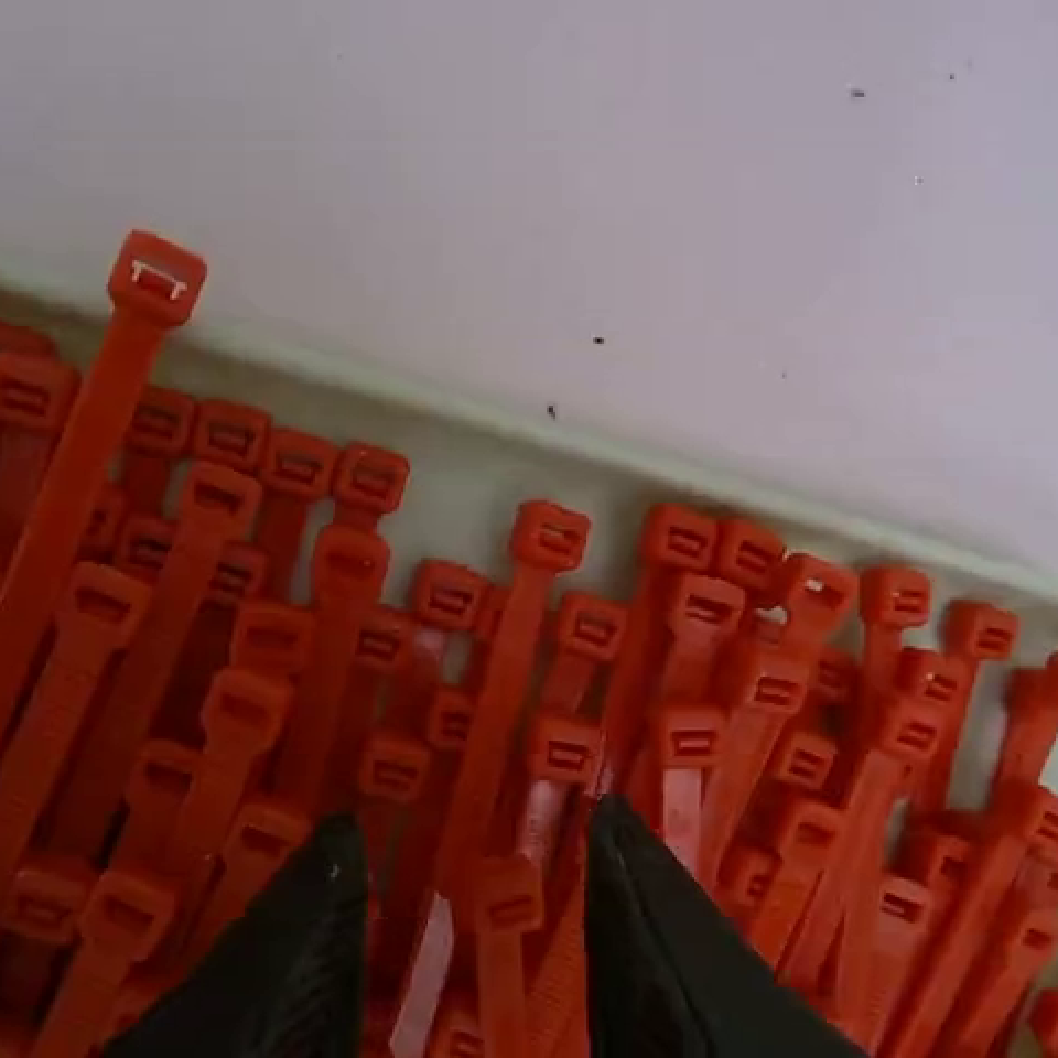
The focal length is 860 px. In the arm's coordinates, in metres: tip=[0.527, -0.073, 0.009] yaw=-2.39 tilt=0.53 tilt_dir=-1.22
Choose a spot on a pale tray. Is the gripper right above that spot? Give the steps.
Pale tray: at (461, 472)
Spot straight below the gripper: (448, 805)
Error right in the picture: about 0.004 m
Error up in the picture: about 0.044 m
Picture right, in the arm's axes = (cos(yaw), sin(yaw)) = (cos(-2.39), sin(-2.39)) = (-0.731, -0.683)
Picture up, in the arm's axes = (-sin(yaw), cos(yaw)) = (0.683, -0.731)
Move = error right * picture right + error up * picture up = 0.004 * (-0.731, -0.683) + 0.044 * (0.683, -0.731) = (0.027, -0.035) m
New position = tip + move = (0.527, -0.073) + (0.027, -0.035) = (0.554, -0.108) m
Distance to move = sqrt(0.027^2 + (-0.035)^2) = 0.044 m
Lined up (within 0.02 m)? 0.044 >= 0.02, so no
